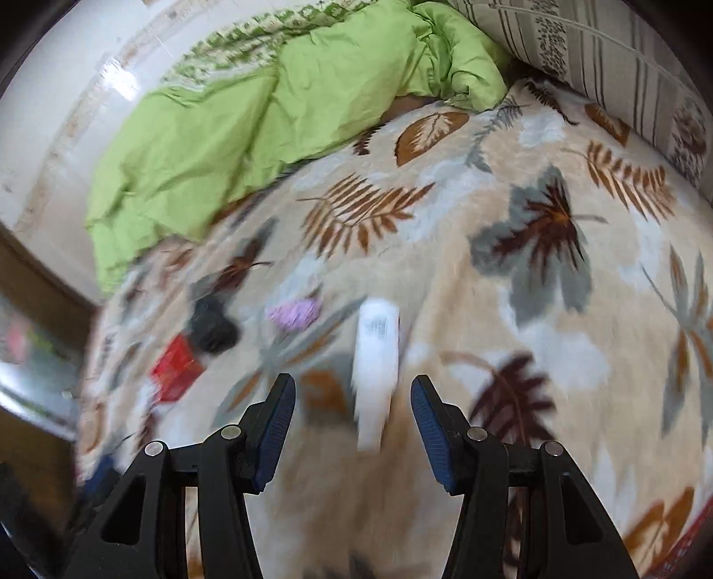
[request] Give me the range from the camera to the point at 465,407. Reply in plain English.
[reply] Maybe 14.8 cm.
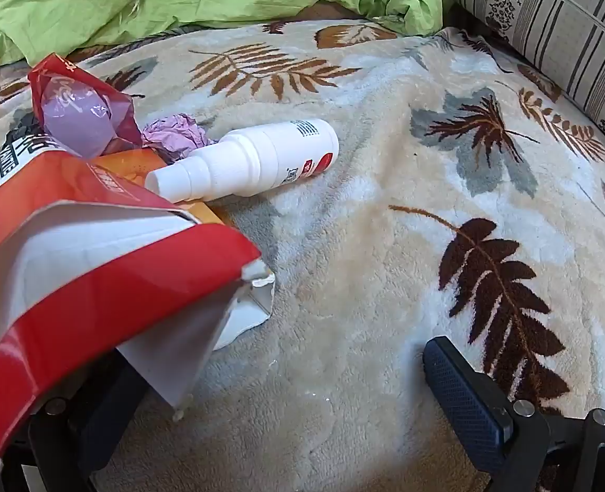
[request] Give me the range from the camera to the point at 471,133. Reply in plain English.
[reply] Maybe 21.1 cm.
